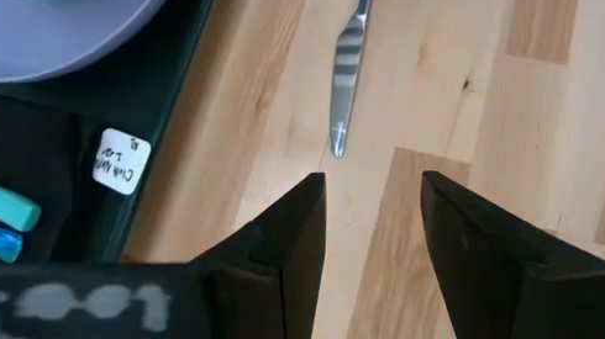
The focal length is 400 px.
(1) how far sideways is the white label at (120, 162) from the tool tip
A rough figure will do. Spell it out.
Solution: Sixteen centimetres to the left.
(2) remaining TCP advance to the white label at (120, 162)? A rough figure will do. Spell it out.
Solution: Fifteen centimetres.
